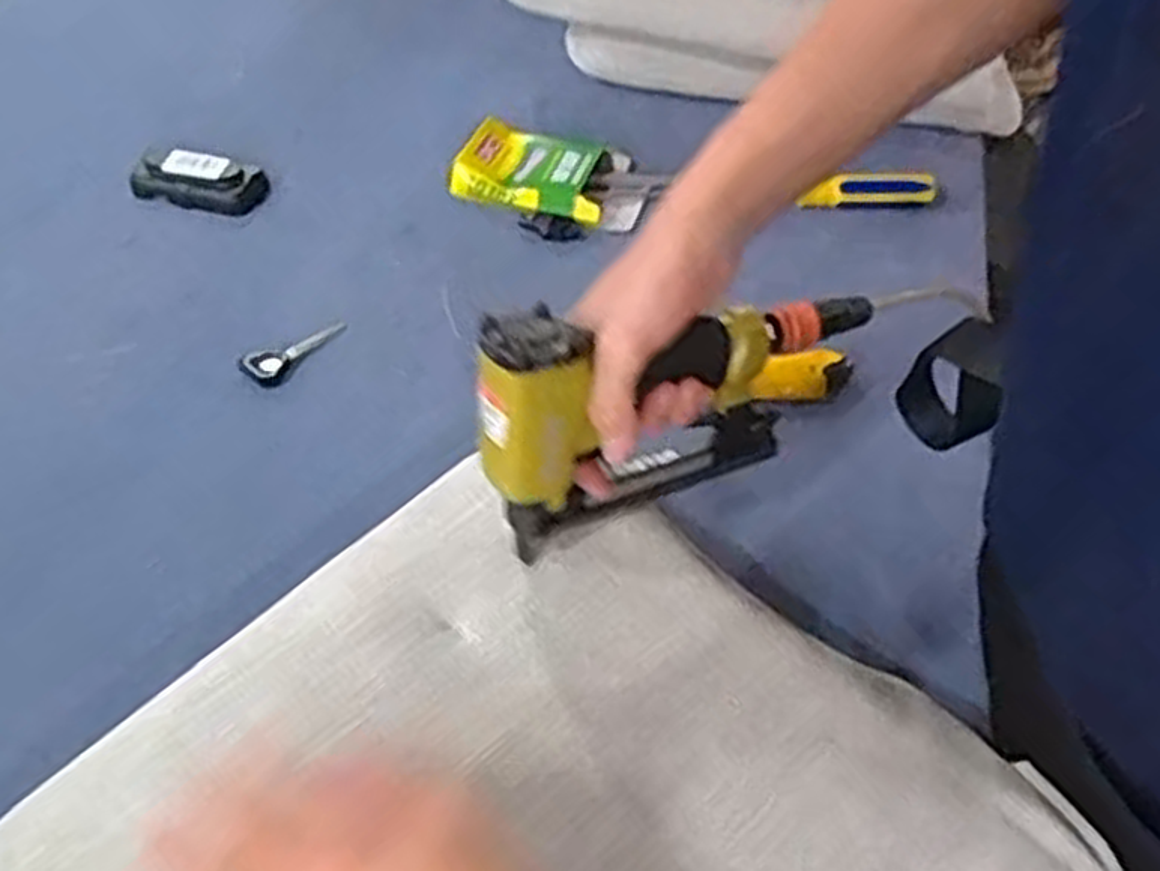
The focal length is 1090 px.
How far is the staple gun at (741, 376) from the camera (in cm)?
62.4
